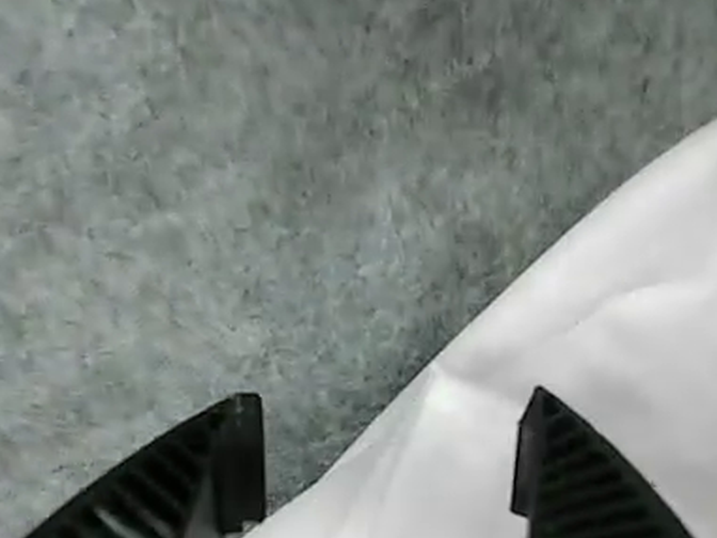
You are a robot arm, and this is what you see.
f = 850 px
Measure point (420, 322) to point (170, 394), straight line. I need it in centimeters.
approx 5.1 cm
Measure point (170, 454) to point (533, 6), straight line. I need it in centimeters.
approx 9.5 cm
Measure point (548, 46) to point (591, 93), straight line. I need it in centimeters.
approx 1.1 cm
